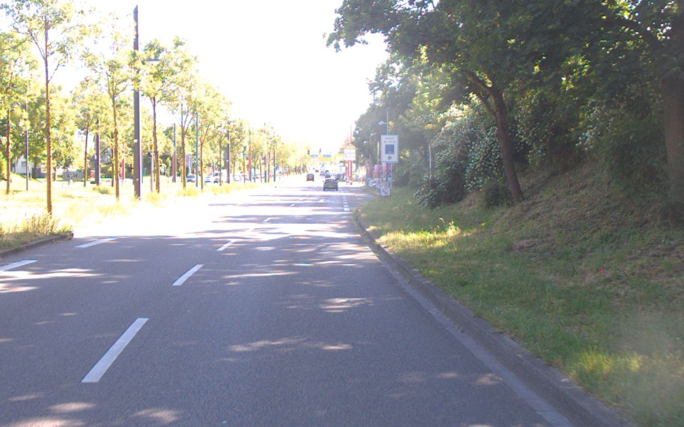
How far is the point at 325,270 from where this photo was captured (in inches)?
591

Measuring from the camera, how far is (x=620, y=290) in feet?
32.6

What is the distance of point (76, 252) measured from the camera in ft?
56.7

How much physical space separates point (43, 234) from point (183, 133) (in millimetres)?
33843

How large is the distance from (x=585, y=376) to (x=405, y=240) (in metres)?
12.0

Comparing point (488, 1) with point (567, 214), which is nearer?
point (488, 1)

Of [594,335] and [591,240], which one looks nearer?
[594,335]

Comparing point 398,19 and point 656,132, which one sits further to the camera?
point 398,19

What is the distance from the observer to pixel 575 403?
596cm

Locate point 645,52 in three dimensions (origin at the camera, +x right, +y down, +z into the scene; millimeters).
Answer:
(3941, -2014, 11730)

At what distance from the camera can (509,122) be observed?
24.6 metres

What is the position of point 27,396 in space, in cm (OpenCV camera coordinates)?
(-222, 124, 614)

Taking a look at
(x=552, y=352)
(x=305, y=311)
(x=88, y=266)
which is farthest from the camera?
(x=88, y=266)

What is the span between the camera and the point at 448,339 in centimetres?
871

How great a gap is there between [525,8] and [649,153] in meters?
3.24

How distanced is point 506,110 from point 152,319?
662 inches

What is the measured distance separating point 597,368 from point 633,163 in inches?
345

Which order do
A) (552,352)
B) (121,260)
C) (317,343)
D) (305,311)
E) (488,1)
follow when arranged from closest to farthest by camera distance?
(552,352) < (317,343) < (305,311) < (488,1) < (121,260)

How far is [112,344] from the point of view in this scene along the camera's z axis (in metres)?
8.09

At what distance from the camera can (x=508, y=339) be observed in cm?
789

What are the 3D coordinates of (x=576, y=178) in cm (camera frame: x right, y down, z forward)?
(588, -85, 2272)

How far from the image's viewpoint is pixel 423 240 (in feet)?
61.9

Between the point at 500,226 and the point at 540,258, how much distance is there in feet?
20.3
